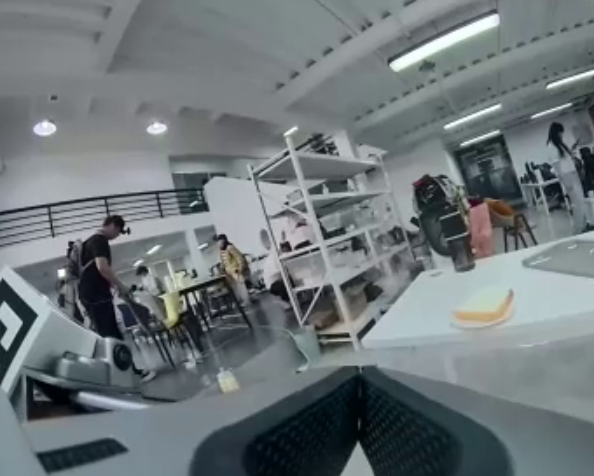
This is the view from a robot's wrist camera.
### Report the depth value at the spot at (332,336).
251.2 cm.

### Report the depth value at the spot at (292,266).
268.4 cm.

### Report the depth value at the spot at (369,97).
380.0 cm.

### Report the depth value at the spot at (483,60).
293.5 cm.

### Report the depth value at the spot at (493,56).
280.7 cm.

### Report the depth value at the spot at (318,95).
350.2 cm.

